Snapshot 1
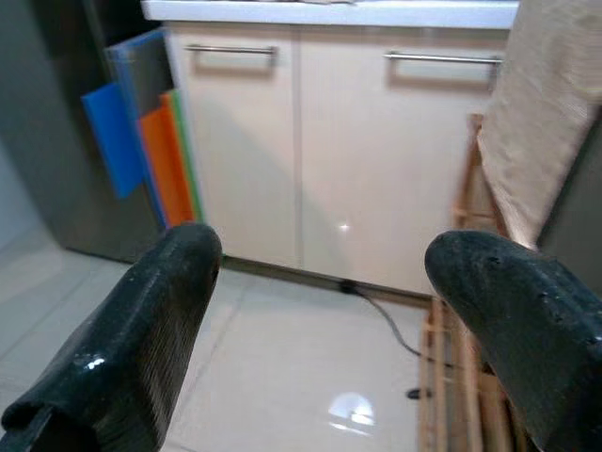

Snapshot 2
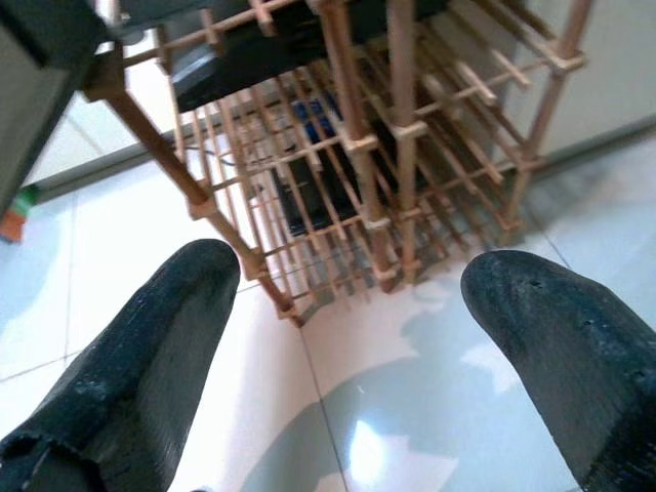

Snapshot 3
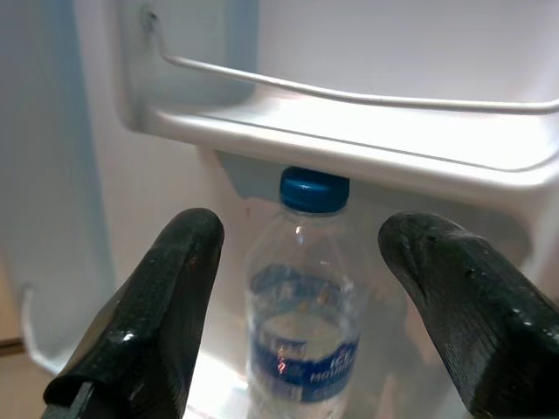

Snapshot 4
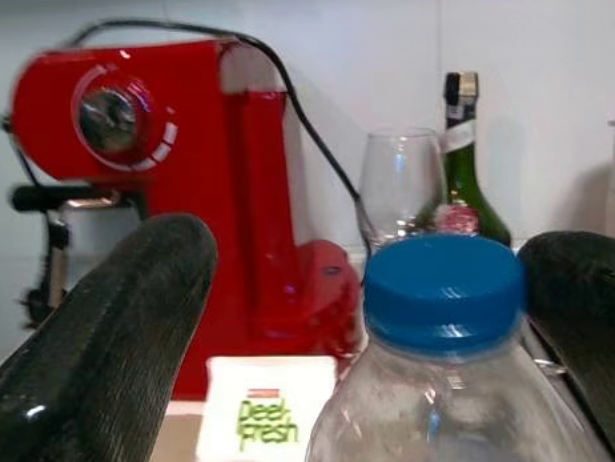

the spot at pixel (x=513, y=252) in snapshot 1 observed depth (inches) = 3.1
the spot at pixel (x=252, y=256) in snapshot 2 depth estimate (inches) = 25.0
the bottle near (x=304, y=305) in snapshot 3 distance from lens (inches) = 6.2
